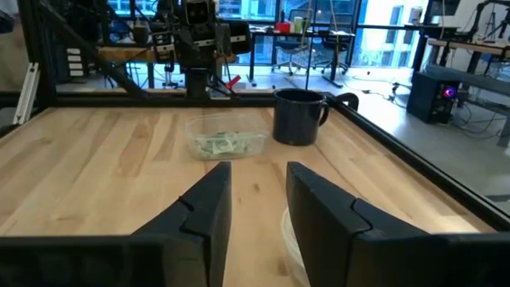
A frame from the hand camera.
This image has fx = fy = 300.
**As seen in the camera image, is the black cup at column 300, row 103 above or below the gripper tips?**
Above.

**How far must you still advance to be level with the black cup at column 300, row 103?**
0.408 m.

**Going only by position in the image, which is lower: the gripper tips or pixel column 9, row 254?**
Pixel column 9, row 254.

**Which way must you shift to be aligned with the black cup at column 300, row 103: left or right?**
Right.

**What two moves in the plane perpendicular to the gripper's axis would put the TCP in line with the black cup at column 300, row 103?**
0.100 m to the right / 0.088 m down.

